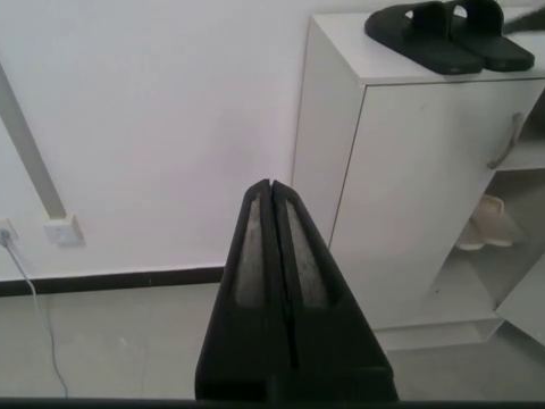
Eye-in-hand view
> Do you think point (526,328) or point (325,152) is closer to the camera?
point (325,152)
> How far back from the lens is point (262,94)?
around 64.5 centimeters
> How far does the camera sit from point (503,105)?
around 45.0 centimeters
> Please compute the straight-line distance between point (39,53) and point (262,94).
around 35.9 centimeters
